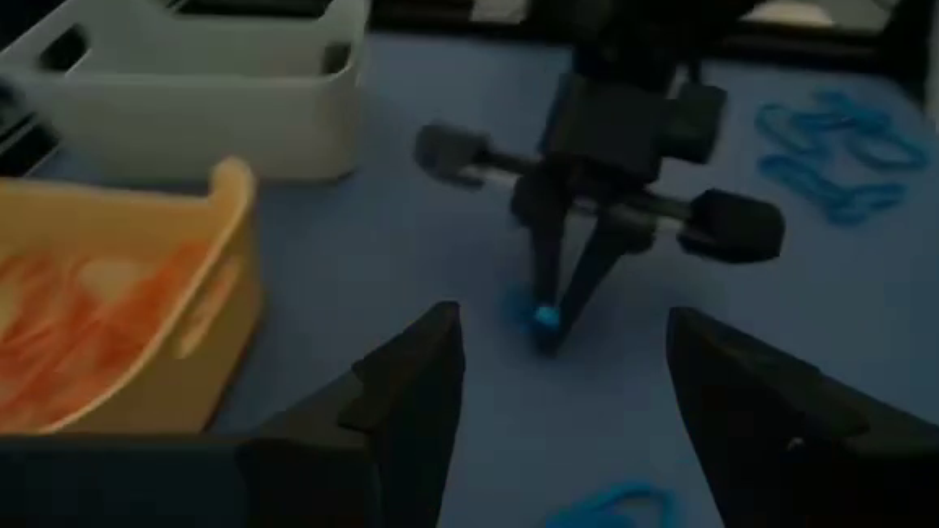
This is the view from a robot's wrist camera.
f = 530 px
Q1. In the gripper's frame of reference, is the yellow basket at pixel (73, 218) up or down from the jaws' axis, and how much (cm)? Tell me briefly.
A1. Move 2.9 centimetres down.

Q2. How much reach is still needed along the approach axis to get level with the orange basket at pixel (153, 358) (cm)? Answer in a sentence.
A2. The along-axis distance from the fingertips to the orange basket at pixel (153, 358) works out to 5.8 centimetres.

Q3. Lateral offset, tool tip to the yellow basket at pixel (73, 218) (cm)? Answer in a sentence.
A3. Seen from the wrist camera, the yellow basket at pixel (73, 218) is offset from the fingertips by 25.2 centimetres left.

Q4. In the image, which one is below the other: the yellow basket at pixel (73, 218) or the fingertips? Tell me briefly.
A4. In the image, the fingertips are below the yellow basket at pixel (73, 218).

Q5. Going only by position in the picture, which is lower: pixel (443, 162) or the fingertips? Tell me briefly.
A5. In the picture, the fingertips appear lower than pixel (443, 162).

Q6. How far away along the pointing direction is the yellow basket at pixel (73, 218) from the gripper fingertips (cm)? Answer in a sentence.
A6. To be level with the yellow basket at pixel (73, 218), the gripper must still advance 16.9 centimetres.

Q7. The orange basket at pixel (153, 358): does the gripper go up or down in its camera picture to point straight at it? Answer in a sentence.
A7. For the jaws to point directly at the orange basket at pixel (153, 358), the camera frame direction is down.

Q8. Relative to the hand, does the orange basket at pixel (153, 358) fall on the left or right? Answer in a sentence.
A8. From the hand's current position, the orange basket at pixel (153, 358) is to the left.

